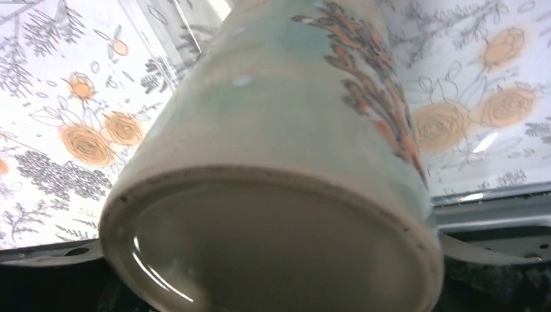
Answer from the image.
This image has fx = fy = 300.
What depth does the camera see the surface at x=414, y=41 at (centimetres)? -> around 16.1 centimetres
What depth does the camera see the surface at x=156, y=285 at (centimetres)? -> around 8.1 centimetres
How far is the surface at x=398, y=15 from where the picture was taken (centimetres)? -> around 15.5 centimetres
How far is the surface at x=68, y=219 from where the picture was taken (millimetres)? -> around 308 millimetres
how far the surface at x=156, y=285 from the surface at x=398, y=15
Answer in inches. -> around 6.4 inches
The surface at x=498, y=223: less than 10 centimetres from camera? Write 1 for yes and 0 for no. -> 0
